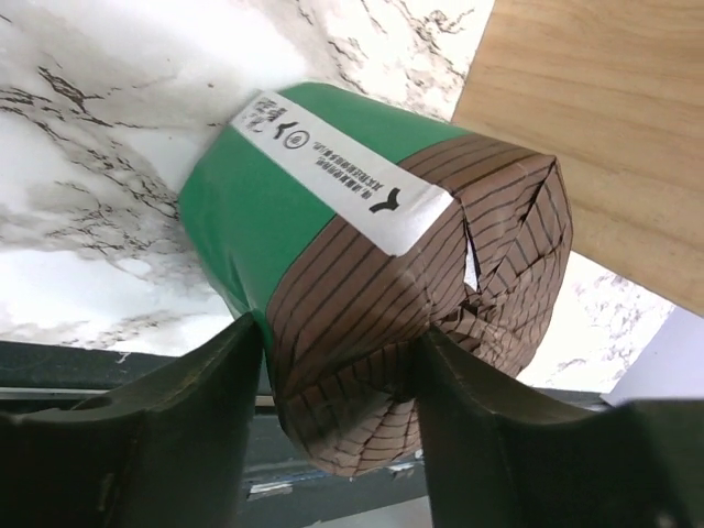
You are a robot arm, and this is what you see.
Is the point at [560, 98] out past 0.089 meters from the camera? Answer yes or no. Yes.
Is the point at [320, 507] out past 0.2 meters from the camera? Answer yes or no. Yes.
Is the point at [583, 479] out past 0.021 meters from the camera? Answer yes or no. Yes.
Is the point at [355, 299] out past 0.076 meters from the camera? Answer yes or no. Yes.
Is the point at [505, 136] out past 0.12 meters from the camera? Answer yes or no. Yes.
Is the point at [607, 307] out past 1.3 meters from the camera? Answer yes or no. No.
